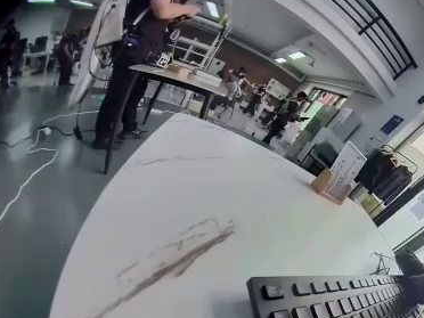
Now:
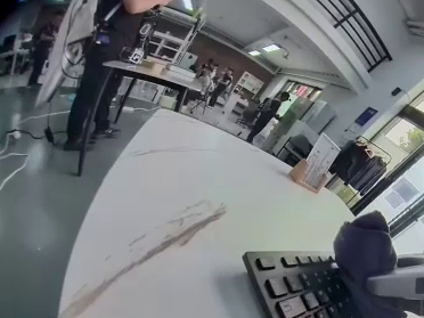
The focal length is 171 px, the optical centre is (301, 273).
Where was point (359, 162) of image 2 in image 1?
[384, 171]
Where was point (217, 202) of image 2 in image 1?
[225, 220]
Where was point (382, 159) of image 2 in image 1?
[407, 168]
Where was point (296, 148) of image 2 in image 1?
[321, 156]
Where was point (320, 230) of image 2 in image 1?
[342, 249]
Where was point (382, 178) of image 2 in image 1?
[407, 188]
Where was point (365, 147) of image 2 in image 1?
[390, 156]
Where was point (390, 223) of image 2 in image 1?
[414, 235]
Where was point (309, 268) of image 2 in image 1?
moved
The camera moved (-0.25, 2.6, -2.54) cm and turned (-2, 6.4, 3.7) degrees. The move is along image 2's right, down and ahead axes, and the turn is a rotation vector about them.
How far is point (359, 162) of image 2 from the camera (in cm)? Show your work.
Same point in image 1: (384, 171)
Lens distortion: too large to triangulate
Depth ≈ 259.0 cm
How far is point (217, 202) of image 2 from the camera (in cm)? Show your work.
Same point in image 1: (225, 220)
Lens distortion: too large to triangulate
Depth ≈ 17.6 cm
